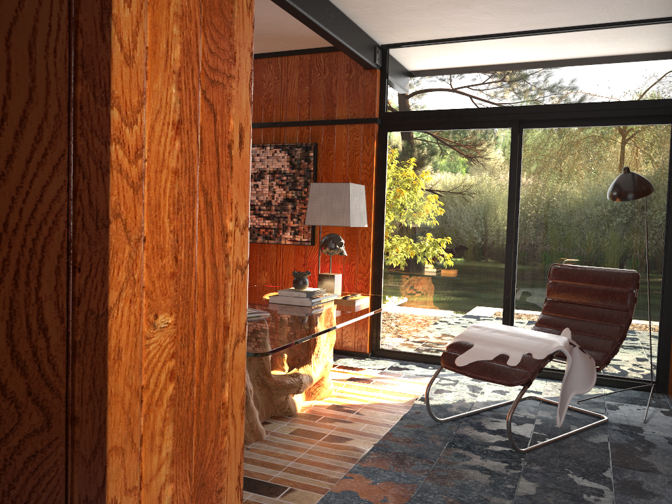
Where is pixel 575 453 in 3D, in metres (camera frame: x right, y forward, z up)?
(1.20, 2.91, -1.01)

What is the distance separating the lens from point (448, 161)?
4.59 meters

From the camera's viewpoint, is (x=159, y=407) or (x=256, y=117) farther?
(x=256, y=117)

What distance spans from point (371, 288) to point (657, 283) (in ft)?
6.91

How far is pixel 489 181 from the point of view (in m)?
4.47

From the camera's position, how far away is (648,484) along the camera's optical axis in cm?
258

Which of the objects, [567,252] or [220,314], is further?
[567,252]

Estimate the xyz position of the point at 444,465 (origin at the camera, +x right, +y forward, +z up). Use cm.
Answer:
(51, 272, -100)

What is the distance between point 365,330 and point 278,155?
65.7 inches

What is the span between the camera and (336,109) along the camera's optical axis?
191 inches

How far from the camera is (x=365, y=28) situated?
4374mm

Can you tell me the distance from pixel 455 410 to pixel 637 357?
157 centimetres

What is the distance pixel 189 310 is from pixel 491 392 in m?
3.43

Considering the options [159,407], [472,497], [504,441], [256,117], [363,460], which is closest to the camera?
[159,407]

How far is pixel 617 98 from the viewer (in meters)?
4.10

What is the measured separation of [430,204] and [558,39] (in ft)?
4.97

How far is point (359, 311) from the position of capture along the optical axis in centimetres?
318

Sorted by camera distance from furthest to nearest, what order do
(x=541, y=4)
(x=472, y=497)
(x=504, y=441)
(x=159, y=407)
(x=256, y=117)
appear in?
(x=256, y=117), (x=541, y=4), (x=504, y=441), (x=472, y=497), (x=159, y=407)

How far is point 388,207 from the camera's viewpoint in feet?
15.8

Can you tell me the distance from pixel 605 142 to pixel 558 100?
0.45 m

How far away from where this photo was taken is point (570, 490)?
8.21 feet

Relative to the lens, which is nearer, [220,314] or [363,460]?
[220,314]

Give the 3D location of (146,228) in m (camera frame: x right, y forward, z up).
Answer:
(-0.26, 0.79, 0.03)
